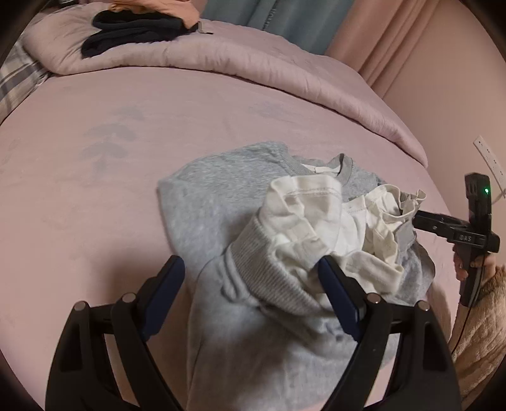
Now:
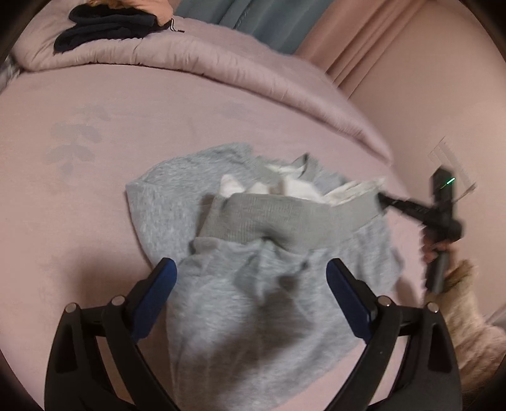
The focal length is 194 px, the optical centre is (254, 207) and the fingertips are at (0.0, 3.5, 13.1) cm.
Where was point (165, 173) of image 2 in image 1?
[199, 170]
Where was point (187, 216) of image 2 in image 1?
[218, 213]
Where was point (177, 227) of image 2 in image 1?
[208, 224]
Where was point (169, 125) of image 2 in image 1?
[204, 124]
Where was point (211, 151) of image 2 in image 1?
[246, 149]
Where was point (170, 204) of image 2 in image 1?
[202, 201]
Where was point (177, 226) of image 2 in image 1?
[207, 223]
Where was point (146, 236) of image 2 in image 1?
[175, 232]
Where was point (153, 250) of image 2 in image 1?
[182, 246]
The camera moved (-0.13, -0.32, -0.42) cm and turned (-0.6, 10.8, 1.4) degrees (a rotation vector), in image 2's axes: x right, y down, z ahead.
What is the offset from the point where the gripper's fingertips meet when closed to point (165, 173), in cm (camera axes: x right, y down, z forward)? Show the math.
In image 1: (199, 170)
Lens distortion: small
Without the rotation = (199, 170) rotated by (0.6, -10.8, -1.4) degrees = (156, 167)
Parallax in x = 156 − 165 = -9 px, too small to triangulate
Depth by eye ≈ 19.0 cm
Right of the camera ≈ -9.5 cm
Down from the camera ≈ -3.6 cm
Offset = (right, down, depth) − fingertips = (-9.5, -3.6, 19.0) − (0.0, 3.5, 13.1) = (-9.5, -7.1, 5.9) cm
Is that point where the fingertips would close? no
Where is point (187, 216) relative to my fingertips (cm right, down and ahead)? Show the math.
In image 1: (218, 213)
Lens distortion: small
Without the rotation = (218, 213) rotated by (0.6, -10.8, -1.4) degrees = (178, 213)
Parallax in x = 178 − 187 = -9 px, too small to triangulate
Depth by eye ≈ 17.1 cm
Right of the camera ≈ -6.2 cm
Down from the camera ≈ 0.8 cm
Offset = (right, down, depth) − fingertips = (-6.2, 0.8, 17.1) − (0.0, 3.5, 13.1) = (-6.2, -2.7, 4.0) cm
Is that point where the fingertips would close? no
